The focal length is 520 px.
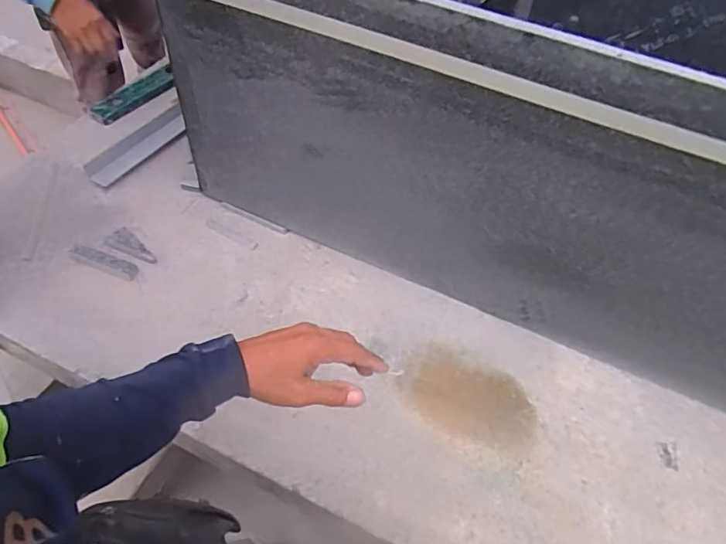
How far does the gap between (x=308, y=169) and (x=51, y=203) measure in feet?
1.82

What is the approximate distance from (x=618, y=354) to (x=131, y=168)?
40.06 inches

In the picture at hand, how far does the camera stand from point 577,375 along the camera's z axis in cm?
87.6

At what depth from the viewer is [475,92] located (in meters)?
0.65

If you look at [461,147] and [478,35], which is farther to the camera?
[461,147]

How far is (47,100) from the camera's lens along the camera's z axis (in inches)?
83.02

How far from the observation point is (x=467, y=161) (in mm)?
733

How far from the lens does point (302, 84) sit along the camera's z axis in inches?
30.16

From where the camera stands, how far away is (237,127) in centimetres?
90.9

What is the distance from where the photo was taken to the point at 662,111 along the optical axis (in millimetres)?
574

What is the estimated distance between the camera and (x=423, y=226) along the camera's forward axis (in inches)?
34.49

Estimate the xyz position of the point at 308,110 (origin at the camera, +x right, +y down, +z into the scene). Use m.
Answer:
(-0.082, -0.245, 0.799)

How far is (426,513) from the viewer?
737 mm

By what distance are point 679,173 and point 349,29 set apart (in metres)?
0.44

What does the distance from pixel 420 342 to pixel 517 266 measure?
0.21 meters

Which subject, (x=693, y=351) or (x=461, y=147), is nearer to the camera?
(x=461, y=147)

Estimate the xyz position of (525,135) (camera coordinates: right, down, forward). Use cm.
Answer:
(20.6, -17.3, 66.4)

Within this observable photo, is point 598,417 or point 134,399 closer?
point 134,399

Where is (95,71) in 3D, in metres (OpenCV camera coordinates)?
(-0.740, -0.555, 1.452)

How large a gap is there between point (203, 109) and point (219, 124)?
0.04m

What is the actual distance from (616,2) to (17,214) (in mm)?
1806

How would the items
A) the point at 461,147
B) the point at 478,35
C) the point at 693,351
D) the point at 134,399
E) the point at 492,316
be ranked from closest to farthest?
the point at 134,399 < the point at 478,35 < the point at 461,147 < the point at 693,351 < the point at 492,316

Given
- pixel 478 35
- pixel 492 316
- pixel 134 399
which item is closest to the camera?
pixel 134 399
